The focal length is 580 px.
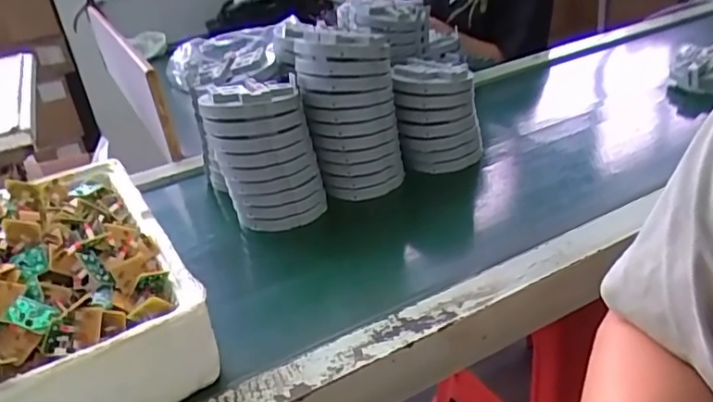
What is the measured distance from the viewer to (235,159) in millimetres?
588

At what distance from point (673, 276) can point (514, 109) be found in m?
0.691

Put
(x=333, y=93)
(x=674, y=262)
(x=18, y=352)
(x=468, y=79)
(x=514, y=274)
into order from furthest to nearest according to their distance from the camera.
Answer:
(x=468, y=79) → (x=333, y=93) → (x=514, y=274) → (x=18, y=352) → (x=674, y=262)

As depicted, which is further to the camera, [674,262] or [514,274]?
[514,274]

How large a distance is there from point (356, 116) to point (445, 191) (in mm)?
175

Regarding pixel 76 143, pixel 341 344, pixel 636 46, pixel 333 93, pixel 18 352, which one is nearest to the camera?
pixel 18 352

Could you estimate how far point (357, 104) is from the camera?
61.8cm

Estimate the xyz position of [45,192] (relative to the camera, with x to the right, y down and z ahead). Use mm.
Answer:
(-309, -9, 576)

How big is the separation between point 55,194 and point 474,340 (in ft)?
1.407

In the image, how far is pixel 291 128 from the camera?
594mm

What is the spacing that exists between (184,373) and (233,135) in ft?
0.793

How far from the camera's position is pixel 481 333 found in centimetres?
49.7

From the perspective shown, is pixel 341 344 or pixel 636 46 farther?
pixel 636 46

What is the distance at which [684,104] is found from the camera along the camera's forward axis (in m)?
0.912

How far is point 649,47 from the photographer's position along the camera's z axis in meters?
1.453

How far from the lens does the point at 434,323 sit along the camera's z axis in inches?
18.64

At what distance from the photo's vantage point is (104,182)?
62.8cm

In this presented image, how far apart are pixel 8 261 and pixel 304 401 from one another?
0.814 feet

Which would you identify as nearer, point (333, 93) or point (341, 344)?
point (341, 344)

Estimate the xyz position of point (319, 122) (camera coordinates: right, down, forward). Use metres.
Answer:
(-0.040, -0.085, 0.633)

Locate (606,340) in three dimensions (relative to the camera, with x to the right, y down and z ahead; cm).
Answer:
(18.3, 10.2, 42.3)

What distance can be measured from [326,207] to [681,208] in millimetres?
406

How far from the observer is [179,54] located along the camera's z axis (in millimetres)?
1106
